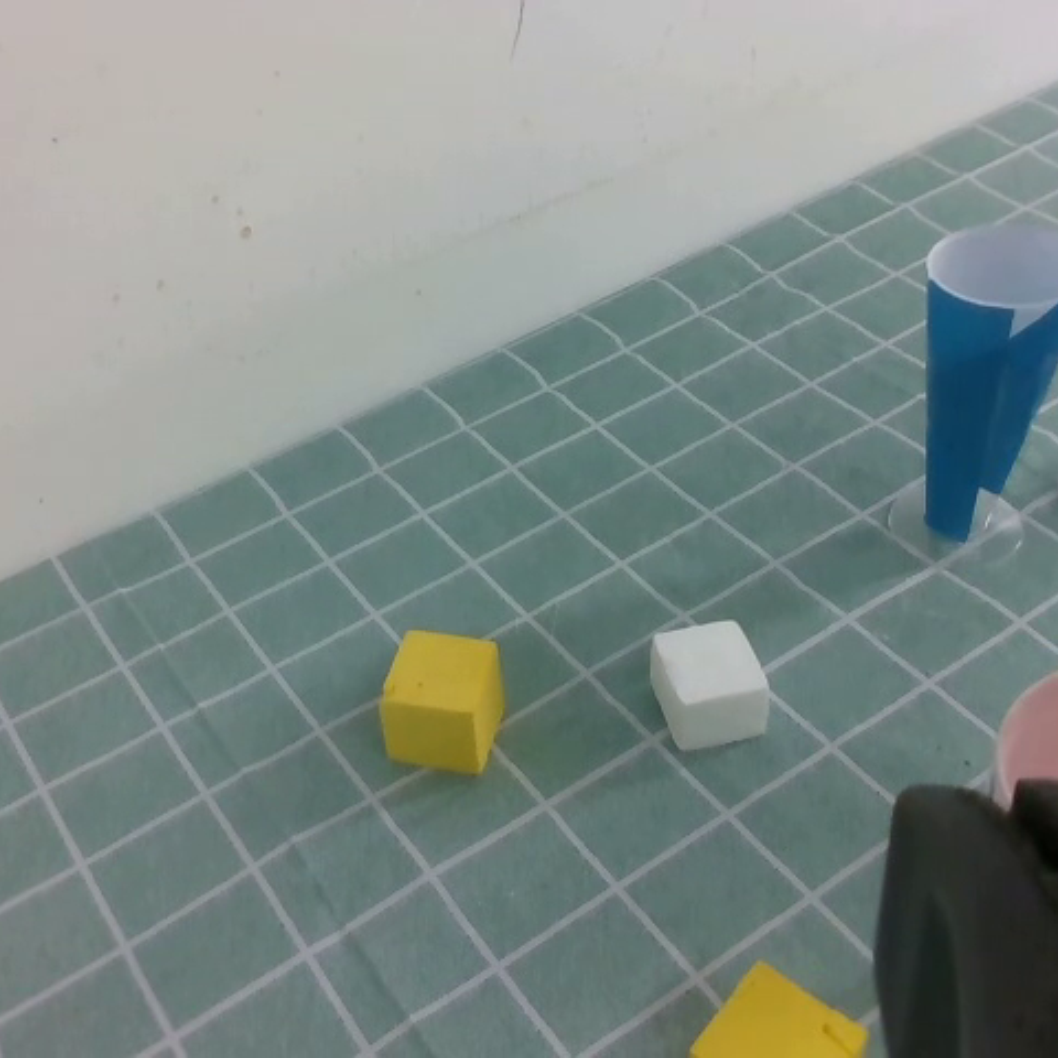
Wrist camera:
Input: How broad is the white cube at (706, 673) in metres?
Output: 0.038
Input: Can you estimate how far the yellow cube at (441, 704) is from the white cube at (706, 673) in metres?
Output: 0.095
